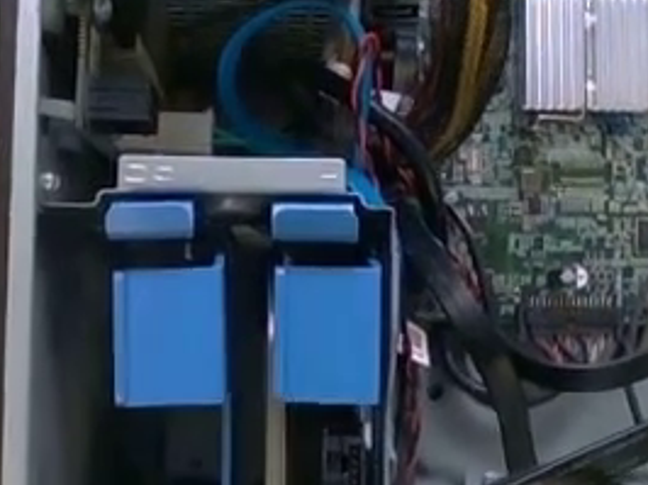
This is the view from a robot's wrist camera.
How far is the spot at <476, 213> from where the picture was taken? Measure in centimeters. Answer: about 32.6 cm
How far is the spot at <147, 261> from where the picture was taken? Measure in centimeters. Answer: about 18.6 cm
How far is the spot at <451, 193> from where the picture was taken? Measure in centimeters. Answer: about 32.5 cm
How far is the spot at <28, 232> from where the picture was taken? Measure in centimeters. Answer: about 17.4 cm
How far is the spot at <369, 325> from where the picture was taken? Measure in centimeters. Answer: about 18.7 cm
How far is the spot at <76, 413> from where the picture was taken? Measure in centimeters. Answer: about 21.8 cm
What's the distance to the spot at <395, 3> from the camera position? Measure in centimeters. Answer: about 32.2 cm
